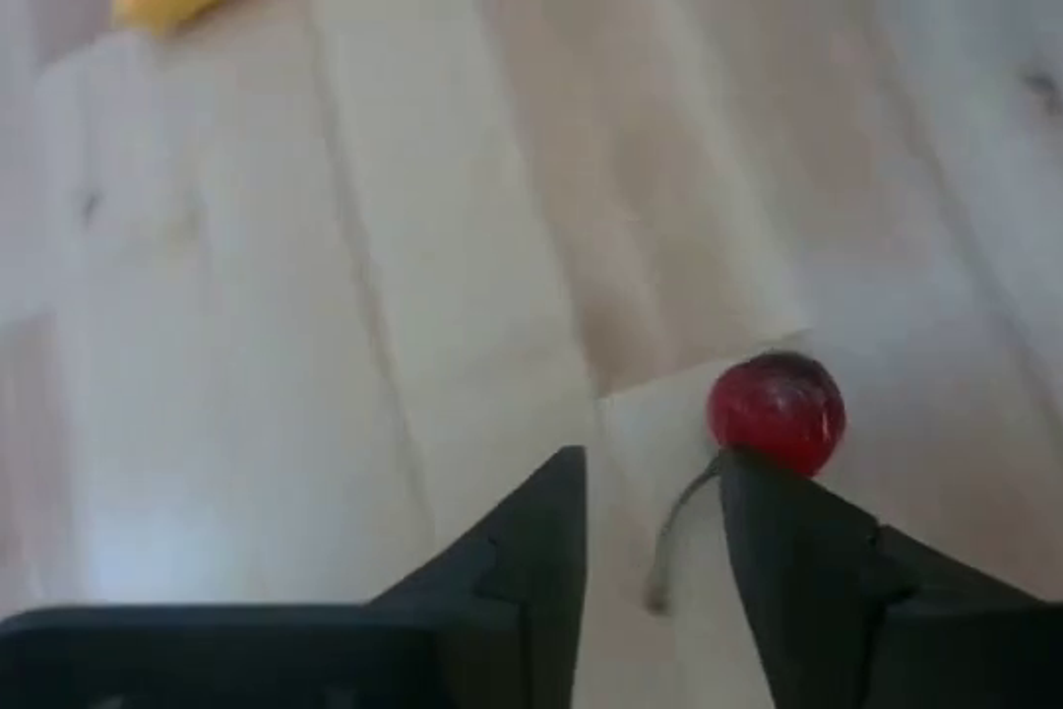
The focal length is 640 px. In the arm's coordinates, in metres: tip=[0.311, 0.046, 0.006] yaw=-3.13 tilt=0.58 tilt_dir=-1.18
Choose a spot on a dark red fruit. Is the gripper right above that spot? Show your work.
Dark red fruit: pixel (774, 402)
Going straight down, the gripper lands at: (670, 466)
Gap right in the picture ~ 0.020 m
Gap up in the picture ~ 0.010 m
Picture right, in the arm's axes = (cos(yaw), sin(yaw)) = (cos(-3.13), sin(-3.13)) = (-1.000, -0.012)
Picture up, in the arm's axes = (-sin(yaw), cos(yaw)) = (0.012, -1.000)
Move = gap right * picture right + gap up * picture up = 0.020 * (-1.000, -0.012) + 0.010 * (0.012, -1.000) = (-0.020, -0.010) m
Target = tip + move = (0.311, 0.046) + (-0.020, -0.010) = (0.291, 0.036) m
Length of the move = sqrt((-0.020)**2 + (-0.010)**2) = 0.022 m
Lined up (within 0.02 m)? 0.022 >= 0.02, so no
